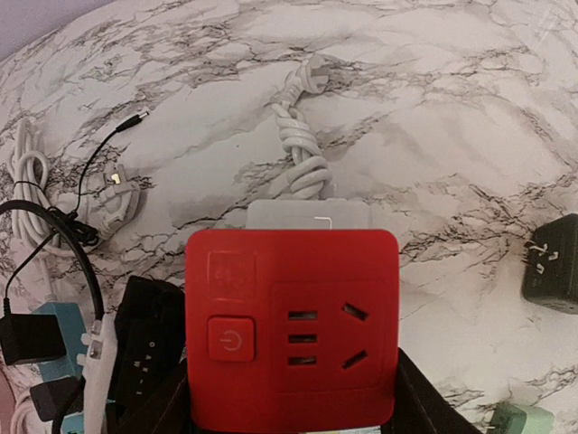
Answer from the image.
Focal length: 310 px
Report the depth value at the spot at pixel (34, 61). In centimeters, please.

Approx. 35.9 centimeters

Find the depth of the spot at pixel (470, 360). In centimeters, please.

Approx. 17.5 centimeters

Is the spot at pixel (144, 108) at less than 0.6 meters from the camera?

Yes

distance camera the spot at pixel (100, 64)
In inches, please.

Approx. 12.2 inches

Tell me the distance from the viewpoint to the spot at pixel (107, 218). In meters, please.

Approx. 0.228 meters

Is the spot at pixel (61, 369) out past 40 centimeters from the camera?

No

